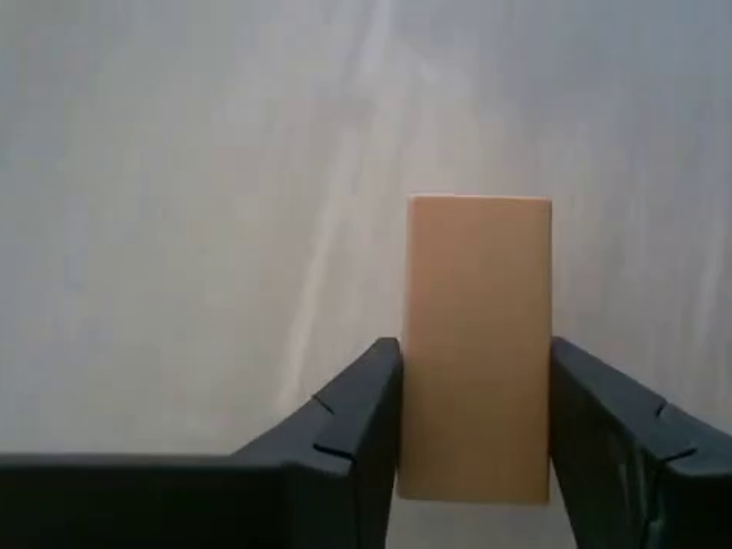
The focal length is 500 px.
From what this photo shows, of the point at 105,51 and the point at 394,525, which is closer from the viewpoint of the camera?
the point at 394,525

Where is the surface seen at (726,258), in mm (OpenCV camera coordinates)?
(97, -4, 124)

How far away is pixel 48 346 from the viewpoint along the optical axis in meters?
0.14

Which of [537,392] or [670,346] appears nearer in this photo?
[537,392]

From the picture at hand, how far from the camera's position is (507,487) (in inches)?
3.54

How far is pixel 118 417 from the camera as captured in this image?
0.442ft

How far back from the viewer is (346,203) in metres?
0.14

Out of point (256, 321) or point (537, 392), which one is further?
point (256, 321)

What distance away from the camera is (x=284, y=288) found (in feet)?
0.45

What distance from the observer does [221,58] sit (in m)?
0.16

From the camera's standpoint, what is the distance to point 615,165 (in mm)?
133

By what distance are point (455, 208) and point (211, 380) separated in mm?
79

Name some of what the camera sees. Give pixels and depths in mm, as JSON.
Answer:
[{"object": "tan flat block", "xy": [478, 343], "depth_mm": 96}]

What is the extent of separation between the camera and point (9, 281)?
147mm

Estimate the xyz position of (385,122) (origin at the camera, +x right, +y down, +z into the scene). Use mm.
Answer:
(6, -44, 145)

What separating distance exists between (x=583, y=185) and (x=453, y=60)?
0.177 feet

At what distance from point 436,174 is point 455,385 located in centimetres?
6.7

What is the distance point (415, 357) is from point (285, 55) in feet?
0.35
